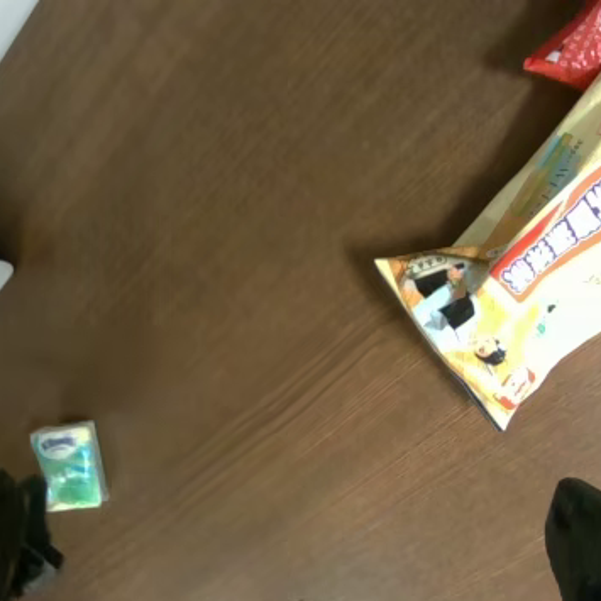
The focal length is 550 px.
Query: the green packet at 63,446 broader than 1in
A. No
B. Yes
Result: B.
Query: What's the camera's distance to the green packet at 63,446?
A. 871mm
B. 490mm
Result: B.
